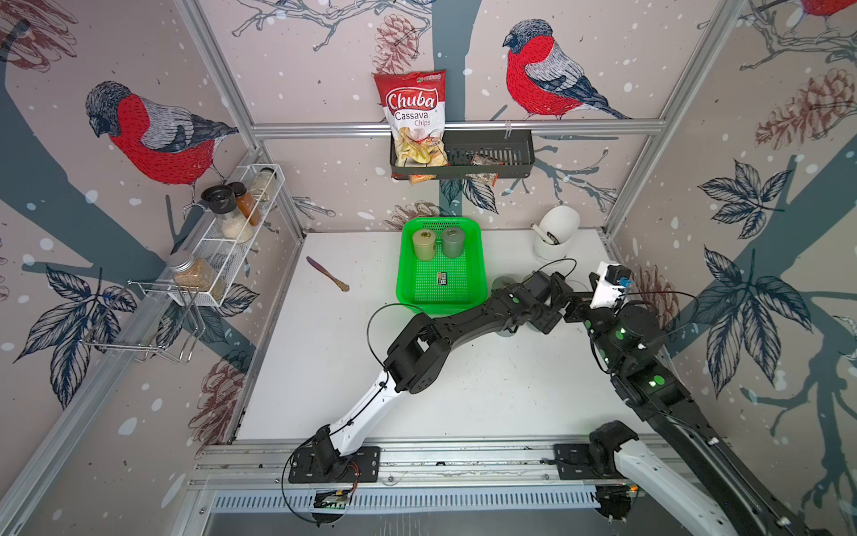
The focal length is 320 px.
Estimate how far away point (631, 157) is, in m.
1.076
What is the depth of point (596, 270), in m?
0.608
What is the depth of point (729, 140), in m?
0.757
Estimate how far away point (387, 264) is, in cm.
114.9
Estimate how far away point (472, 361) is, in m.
0.911
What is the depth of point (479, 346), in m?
0.937
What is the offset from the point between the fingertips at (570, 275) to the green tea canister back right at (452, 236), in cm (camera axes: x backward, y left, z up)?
-37.9, 24.2, 10.8
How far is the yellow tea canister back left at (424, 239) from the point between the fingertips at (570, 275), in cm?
51.4
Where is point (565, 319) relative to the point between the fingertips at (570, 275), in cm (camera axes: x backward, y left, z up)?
6.1, 3.5, -8.4
